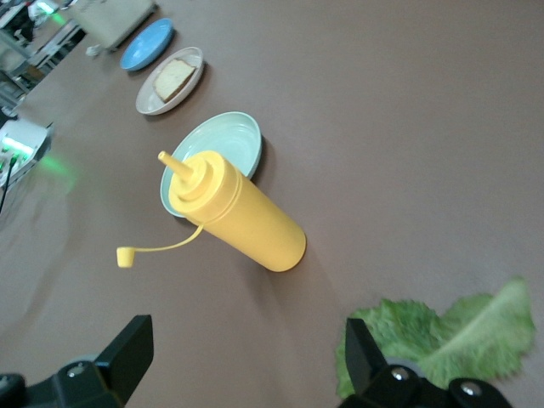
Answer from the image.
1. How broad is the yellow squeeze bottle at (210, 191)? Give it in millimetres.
Approx. 58 millimetres
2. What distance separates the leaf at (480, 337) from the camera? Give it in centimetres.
Approx. 25.0 centimetres
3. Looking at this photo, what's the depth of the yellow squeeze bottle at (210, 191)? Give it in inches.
Approx. 10.3 inches
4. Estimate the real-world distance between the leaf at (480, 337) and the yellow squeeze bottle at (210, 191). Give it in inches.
Approx. 9.4 inches
